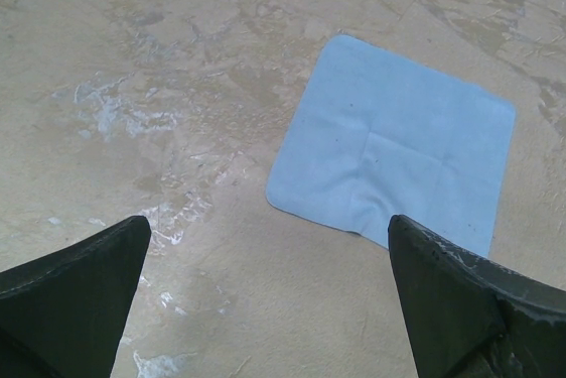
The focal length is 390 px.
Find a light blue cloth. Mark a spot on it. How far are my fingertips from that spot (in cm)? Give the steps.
Where the fingertips would meet: at (267, 224), depth ≈ 14.8 cm
Light blue cloth: at (390, 137), depth ≈ 25.1 cm
Forward = object depth − fingertip depth = 25.1 − 14.8 = 10.3 cm
Right of the fingertips ≈ 7.3 cm
Down from the fingertips ≈ -3.8 cm
Total distance = √(forward² + right² + down²) = √(10.3² + 7.3² + (-3.8)²) = 13.2 cm
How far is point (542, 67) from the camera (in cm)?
28.8
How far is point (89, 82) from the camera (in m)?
0.25
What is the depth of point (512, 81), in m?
0.28
